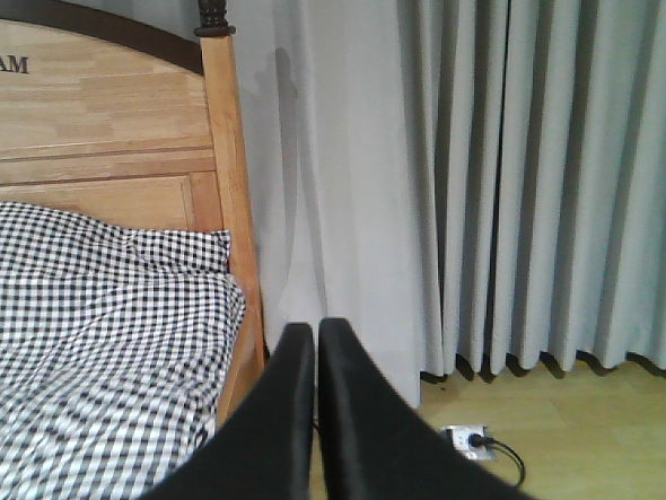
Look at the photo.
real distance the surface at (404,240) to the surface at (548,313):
61 centimetres.
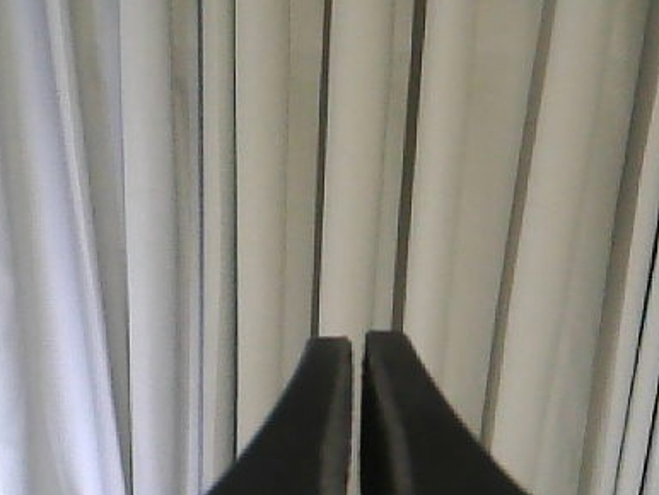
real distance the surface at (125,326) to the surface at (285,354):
21 centimetres.
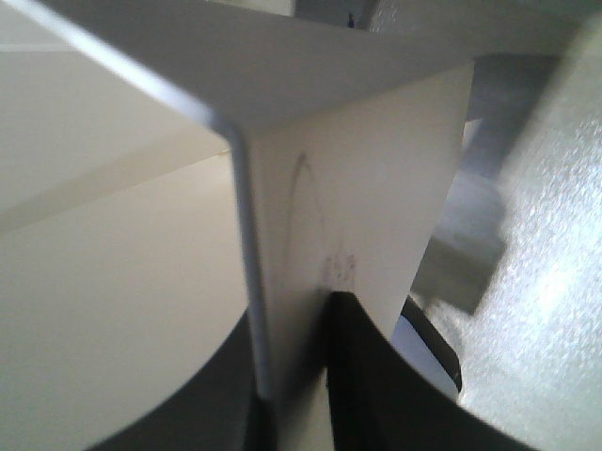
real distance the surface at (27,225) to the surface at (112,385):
15 centimetres.
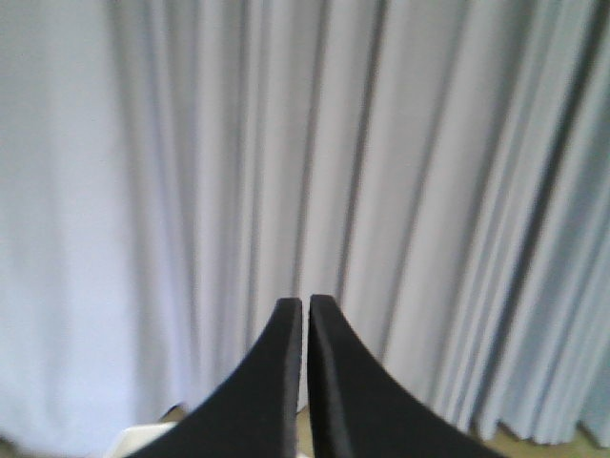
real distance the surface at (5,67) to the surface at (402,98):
74 centimetres.
